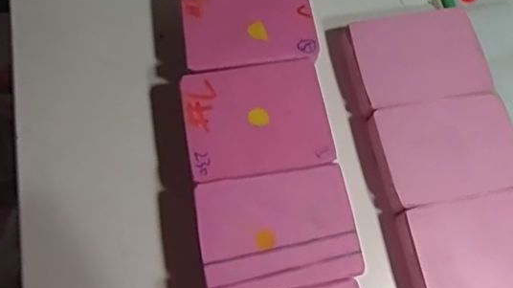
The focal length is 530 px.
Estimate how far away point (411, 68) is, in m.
0.29
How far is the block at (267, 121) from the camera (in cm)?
28.1
